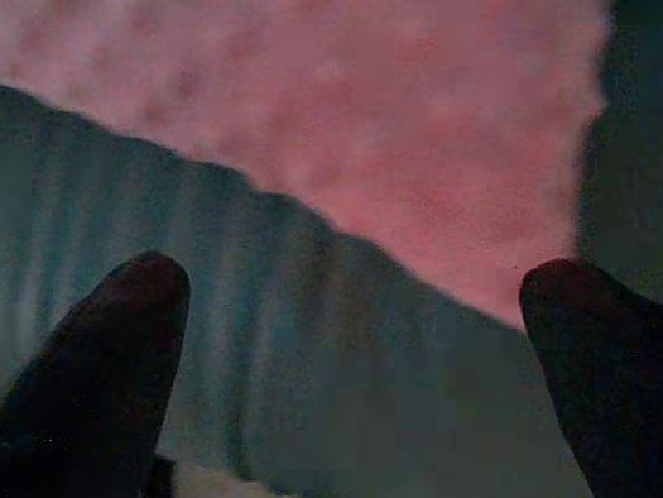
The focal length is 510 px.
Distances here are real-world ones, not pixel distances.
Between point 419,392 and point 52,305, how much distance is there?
0.150 meters

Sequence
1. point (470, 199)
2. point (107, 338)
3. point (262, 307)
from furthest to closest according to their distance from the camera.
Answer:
point (262, 307), point (470, 199), point (107, 338)

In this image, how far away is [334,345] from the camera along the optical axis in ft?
0.595

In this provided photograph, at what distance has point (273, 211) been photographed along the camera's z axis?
0.182m

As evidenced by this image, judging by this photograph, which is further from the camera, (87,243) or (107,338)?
(87,243)

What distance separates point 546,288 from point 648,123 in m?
0.080

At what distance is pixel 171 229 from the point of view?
0.634ft

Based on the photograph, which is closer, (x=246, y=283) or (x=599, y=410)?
(x=599, y=410)

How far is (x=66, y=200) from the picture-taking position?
0.205 metres

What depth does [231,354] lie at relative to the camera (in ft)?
0.623

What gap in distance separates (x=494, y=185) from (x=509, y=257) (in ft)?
0.072

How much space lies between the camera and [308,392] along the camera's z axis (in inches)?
7.32

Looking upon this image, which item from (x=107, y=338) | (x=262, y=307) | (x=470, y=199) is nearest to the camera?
(x=107, y=338)

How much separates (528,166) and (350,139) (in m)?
0.046

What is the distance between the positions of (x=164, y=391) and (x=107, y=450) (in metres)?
0.023

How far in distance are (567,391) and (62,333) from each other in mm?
81

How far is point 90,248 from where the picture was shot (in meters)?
0.200

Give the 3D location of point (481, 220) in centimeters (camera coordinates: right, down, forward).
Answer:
(4.0, -0.7, 13.7)

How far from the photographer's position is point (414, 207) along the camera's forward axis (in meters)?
0.144

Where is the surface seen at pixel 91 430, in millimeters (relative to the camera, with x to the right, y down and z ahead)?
(-28, 21, 60)

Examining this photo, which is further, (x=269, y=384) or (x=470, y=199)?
(x=269, y=384)

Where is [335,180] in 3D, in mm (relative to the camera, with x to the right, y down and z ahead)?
(1, -20, 152)

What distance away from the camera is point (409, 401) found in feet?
0.576
